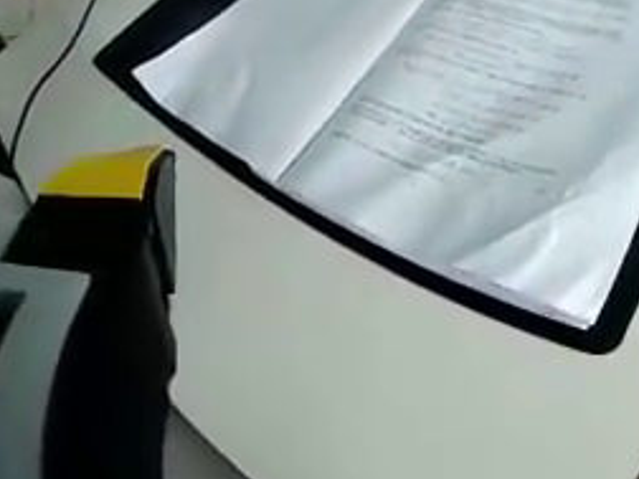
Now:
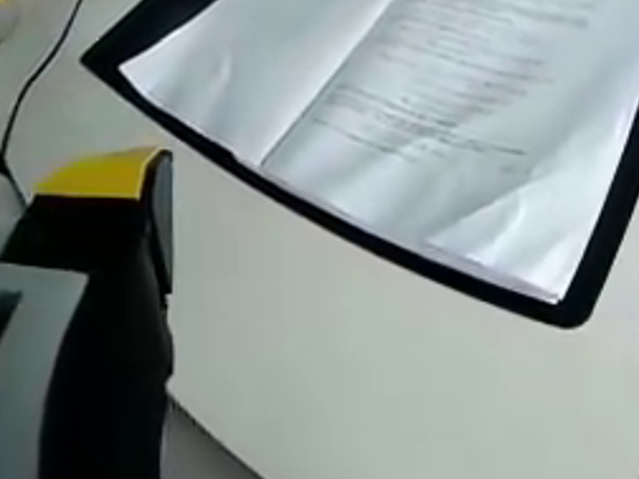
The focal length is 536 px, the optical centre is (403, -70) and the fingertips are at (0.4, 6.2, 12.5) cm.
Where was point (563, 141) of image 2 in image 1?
[597, 160]
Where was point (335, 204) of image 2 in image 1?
[359, 222]
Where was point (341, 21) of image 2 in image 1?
[363, 29]
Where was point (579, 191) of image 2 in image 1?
[612, 213]
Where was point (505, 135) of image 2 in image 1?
[537, 154]
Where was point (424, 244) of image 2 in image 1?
[452, 268]
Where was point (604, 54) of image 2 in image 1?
[638, 68]
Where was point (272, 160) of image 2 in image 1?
[292, 174]
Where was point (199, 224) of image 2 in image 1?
[211, 235]
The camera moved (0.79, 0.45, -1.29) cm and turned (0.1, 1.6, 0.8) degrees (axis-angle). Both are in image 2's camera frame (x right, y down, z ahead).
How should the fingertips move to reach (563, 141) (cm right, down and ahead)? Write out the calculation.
Match in image 1: (597, 160)
Lens distortion: too large to triangulate
Depth by eye ≈ 24.2 cm
Right of the camera ≈ 7.9 cm
Down from the camera ≈ 10.4 cm
Offset = (right, down, depth) - fingertips = (7.9, 10.4, 24.2) - (0.4, 6.2, 12.5) = (7.5, 4.2, 11.7) cm
If I closed now, would that point be between the fingertips? no
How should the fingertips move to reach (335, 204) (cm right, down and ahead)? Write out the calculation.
Match in image 1: (359, 222)
Lens distortion: too large to triangulate
Depth by eye ≈ 24.9 cm
Right of the camera ≈ -3.5 cm
Down from the camera ≈ 14.1 cm
Offset = (right, down, depth) - fingertips = (-3.5, 14.1, 24.9) - (0.4, 6.2, 12.5) = (-3.9, 7.9, 12.4) cm
If I closed now, would that point be between the fingertips? no
